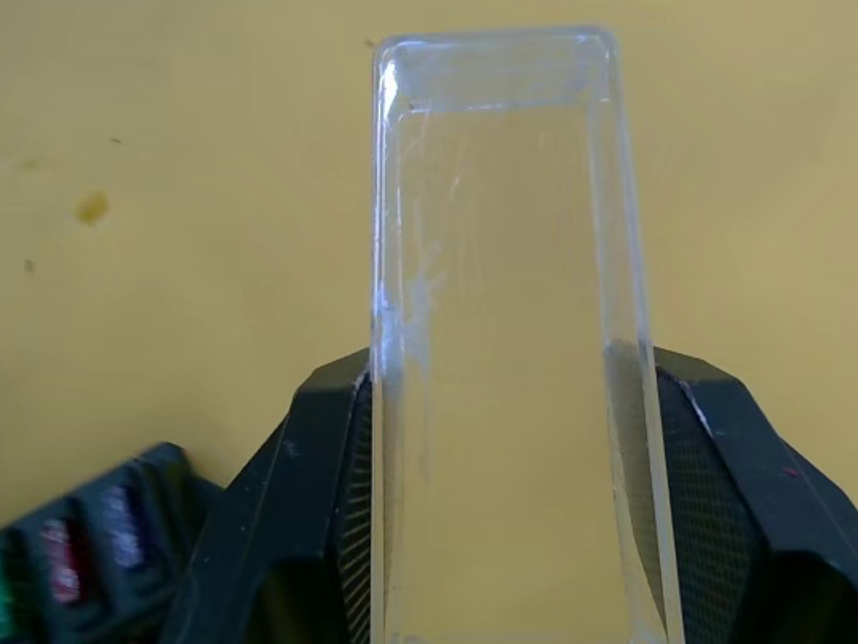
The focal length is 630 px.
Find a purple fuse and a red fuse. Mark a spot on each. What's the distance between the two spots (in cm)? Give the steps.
Purple fuse: pixel (117, 508), depth: about 15.6 cm
Red fuse: pixel (64, 572), depth: about 15.0 cm
Difference in the image plane: about 1.7 cm
Depth difference = 15.6 - 15.0 = 0.6 cm
Distance = sqrt(difference in the image plane^2 + depth difference^2) = sqrt(1.7^2 + 0.6^2) = 1.8 cm
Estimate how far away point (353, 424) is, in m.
0.071
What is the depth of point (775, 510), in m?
0.060
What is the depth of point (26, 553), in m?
0.152
